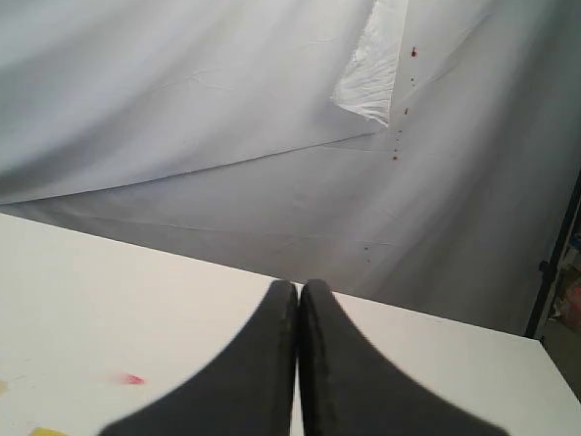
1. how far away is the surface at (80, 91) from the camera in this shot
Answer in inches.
45.8
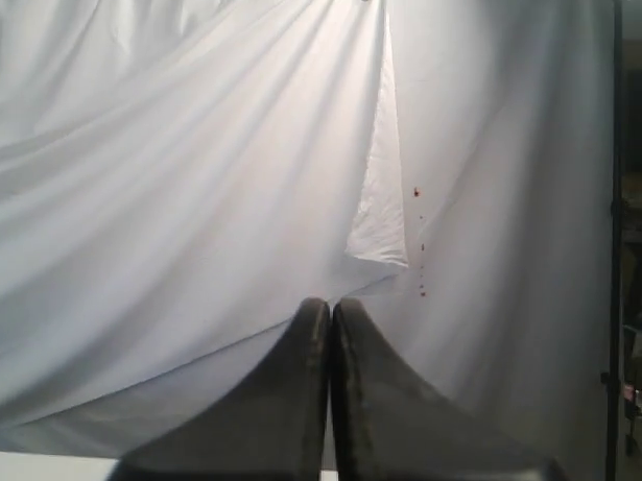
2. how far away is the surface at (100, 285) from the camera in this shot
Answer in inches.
48.7
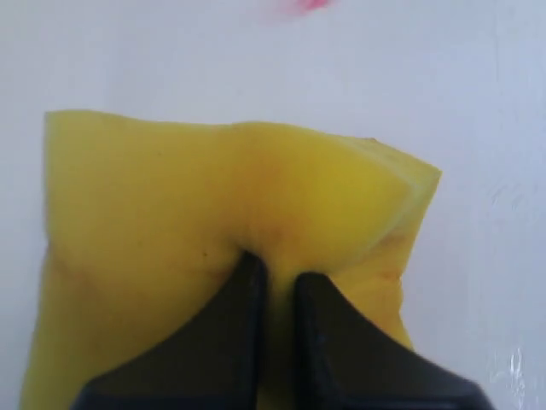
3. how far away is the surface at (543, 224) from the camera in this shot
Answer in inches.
6.2
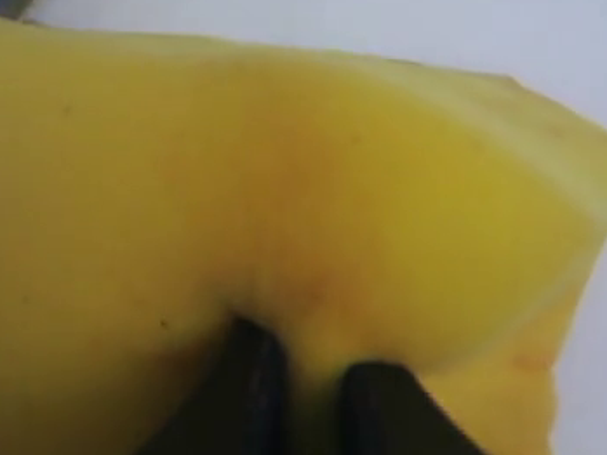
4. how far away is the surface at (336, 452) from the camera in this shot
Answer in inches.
3.3
